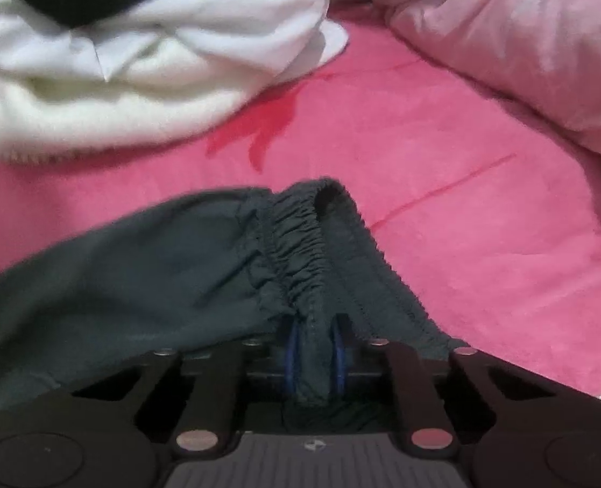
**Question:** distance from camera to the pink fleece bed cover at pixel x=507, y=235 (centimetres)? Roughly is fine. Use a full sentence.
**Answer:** The pink fleece bed cover at pixel x=507, y=235 sits 18 centimetres from the camera.

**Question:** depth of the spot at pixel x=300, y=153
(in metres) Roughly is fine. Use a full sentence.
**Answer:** The spot at pixel x=300, y=153 appears at a camera distance of 0.22 metres.

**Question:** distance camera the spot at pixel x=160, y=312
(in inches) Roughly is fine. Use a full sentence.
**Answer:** From where the picture was taken, the spot at pixel x=160, y=312 is about 6 inches away.

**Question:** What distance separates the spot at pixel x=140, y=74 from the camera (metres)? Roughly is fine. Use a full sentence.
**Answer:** The estimated depth of the spot at pixel x=140, y=74 from the camera is 0.22 metres.

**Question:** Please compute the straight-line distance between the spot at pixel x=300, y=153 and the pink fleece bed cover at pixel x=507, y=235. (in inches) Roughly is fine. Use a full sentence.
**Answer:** The Euclidean distance from the spot at pixel x=300, y=153 to the pink fleece bed cover at pixel x=507, y=235 measures 5 inches.

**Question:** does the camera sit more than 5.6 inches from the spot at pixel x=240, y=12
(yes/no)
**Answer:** Yes.

